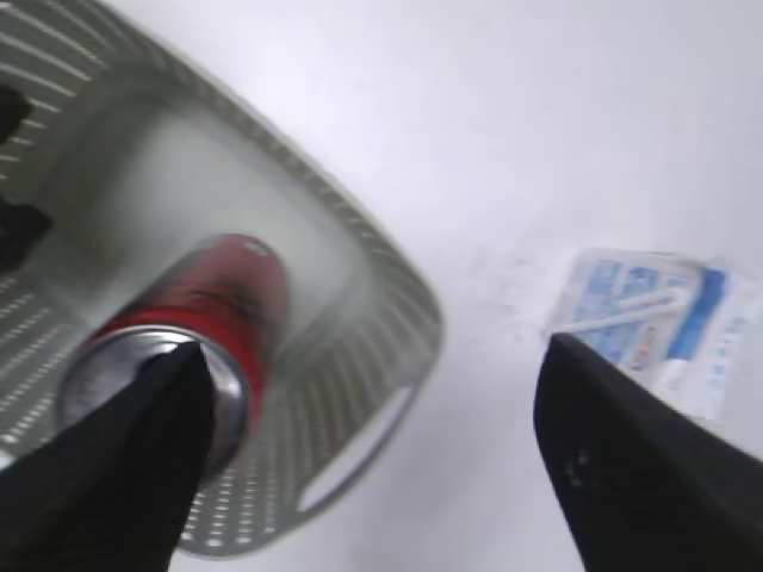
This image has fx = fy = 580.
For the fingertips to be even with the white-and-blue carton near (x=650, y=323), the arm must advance 11.3 centimetres.
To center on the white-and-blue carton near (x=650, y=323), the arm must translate right.
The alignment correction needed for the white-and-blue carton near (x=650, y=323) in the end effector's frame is 11.7 centimetres right and 5.3 centimetres down.
